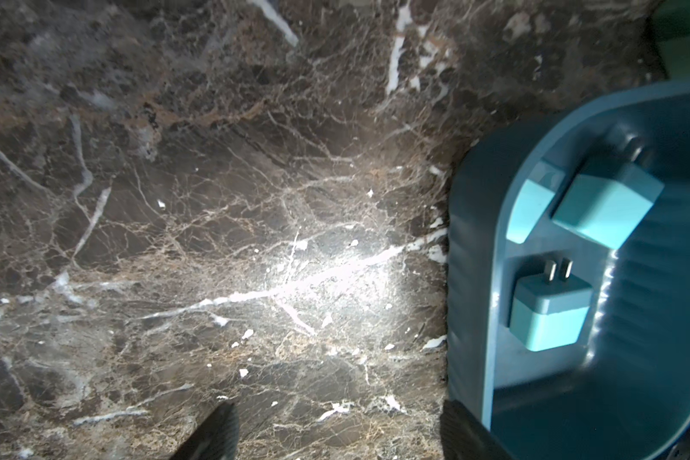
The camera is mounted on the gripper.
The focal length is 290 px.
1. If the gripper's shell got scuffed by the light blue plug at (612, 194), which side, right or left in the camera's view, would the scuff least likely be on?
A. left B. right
A
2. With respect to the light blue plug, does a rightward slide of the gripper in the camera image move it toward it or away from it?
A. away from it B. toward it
B
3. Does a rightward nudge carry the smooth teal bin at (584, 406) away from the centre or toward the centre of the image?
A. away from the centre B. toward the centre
A
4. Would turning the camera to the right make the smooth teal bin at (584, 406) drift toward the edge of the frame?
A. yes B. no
B
